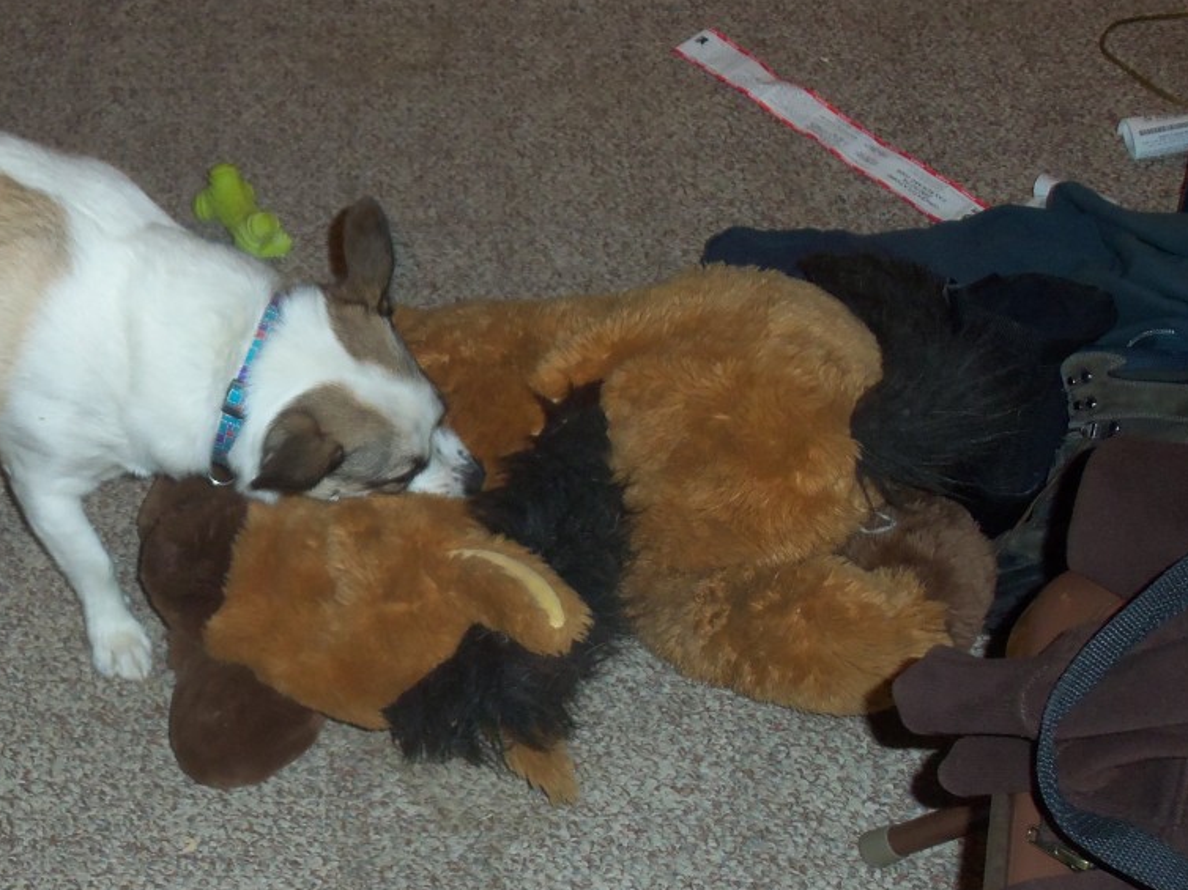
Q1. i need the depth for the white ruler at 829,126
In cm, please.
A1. It's 140 centimetres away.

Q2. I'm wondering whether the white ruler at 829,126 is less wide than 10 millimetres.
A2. Nope.

